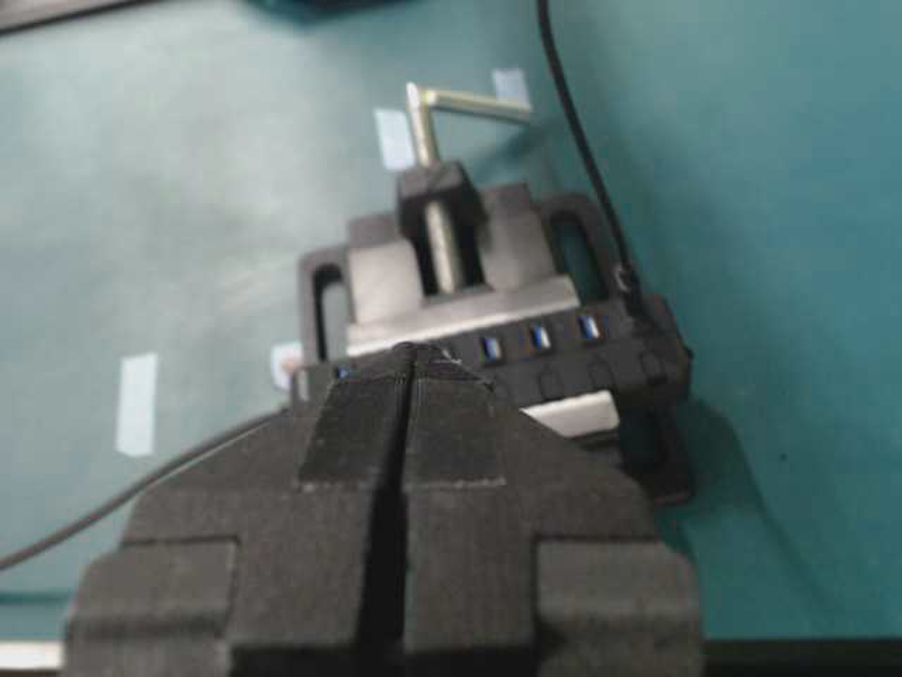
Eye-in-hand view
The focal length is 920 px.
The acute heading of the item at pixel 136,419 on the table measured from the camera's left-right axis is 81°.
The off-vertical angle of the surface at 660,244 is 90°.
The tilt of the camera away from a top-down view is 38°.
